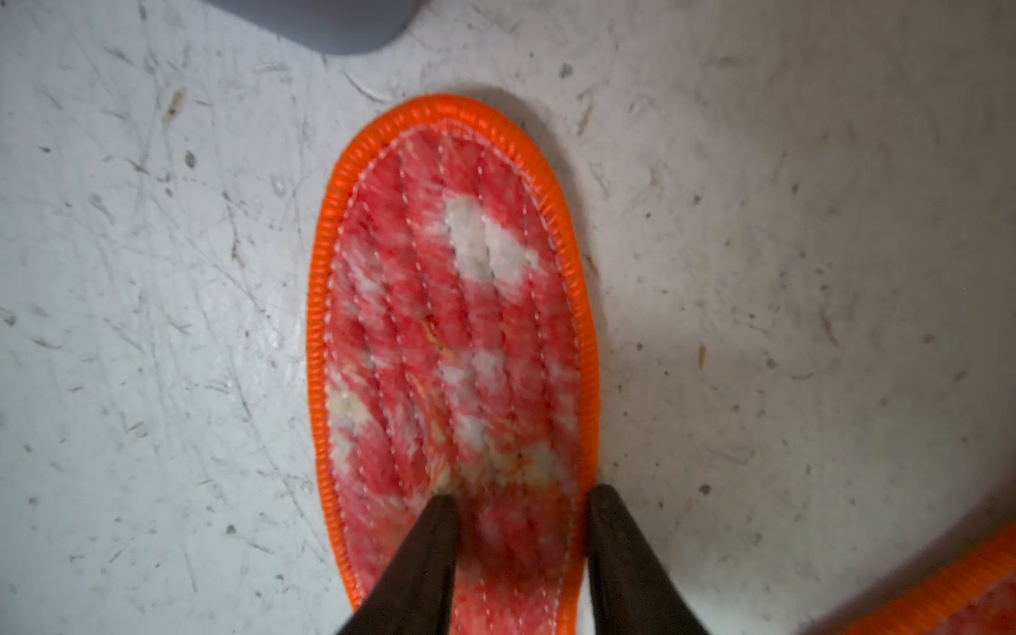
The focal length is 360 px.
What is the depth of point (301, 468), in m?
0.103
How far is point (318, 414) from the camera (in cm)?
9.2
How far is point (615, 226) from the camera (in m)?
0.085
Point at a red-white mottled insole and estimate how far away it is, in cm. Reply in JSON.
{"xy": [453, 353], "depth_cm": 8.5}
